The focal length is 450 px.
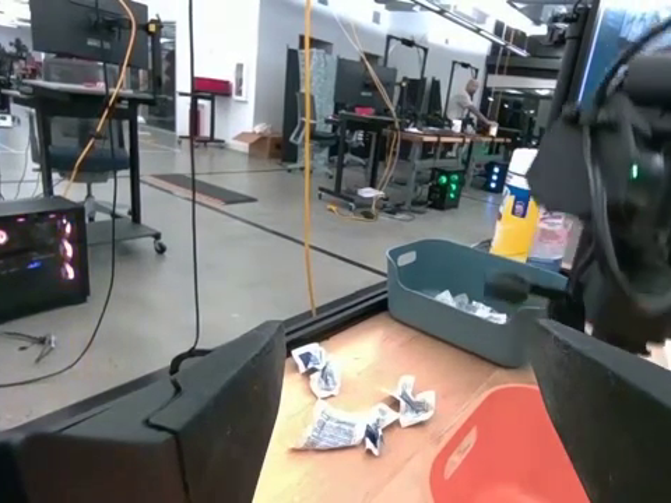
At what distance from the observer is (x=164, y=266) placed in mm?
2712

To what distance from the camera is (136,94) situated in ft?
8.270

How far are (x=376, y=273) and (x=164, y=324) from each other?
4.407 feet

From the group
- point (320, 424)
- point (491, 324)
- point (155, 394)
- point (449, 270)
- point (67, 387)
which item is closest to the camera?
point (155, 394)

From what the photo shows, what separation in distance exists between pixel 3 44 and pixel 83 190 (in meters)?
2.024

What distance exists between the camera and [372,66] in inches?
169.23

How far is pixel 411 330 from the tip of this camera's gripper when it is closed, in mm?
423

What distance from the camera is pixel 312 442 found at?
0.334 metres

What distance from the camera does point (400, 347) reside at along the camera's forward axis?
1.585ft

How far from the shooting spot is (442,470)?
0.808 ft

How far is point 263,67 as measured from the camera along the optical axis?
5303 millimetres

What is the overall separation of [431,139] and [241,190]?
1878 millimetres

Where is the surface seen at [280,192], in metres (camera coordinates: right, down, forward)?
(-0.542, -0.590, 4.563)

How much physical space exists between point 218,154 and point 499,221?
17.525ft

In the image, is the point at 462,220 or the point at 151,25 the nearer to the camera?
the point at 151,25

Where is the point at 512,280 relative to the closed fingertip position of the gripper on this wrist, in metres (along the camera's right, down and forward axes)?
(0.118, 0.002, 0.228)

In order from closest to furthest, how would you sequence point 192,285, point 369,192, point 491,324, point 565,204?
point 565,204 → point 491,324 → point 192,285 → point 369,192

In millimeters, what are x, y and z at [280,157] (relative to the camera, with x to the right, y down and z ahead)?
(-662, -1144, 5570)

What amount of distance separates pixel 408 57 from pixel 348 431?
503.0 centimetres

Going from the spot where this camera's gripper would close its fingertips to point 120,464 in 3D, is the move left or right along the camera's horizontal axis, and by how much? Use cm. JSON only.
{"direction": "left", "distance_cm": 4.0}

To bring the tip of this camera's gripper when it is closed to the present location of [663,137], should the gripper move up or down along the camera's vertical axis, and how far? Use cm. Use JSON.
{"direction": "up", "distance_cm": 9.2}

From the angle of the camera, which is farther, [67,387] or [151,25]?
[151,25]

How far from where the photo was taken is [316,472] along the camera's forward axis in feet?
1.034

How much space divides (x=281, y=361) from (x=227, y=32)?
5877 millimetres

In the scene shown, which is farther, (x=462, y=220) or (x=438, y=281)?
(x=462, y=220)

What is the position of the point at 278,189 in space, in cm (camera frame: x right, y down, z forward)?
(-57.0, -63.4, 468.4)

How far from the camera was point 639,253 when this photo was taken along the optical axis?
273 mm
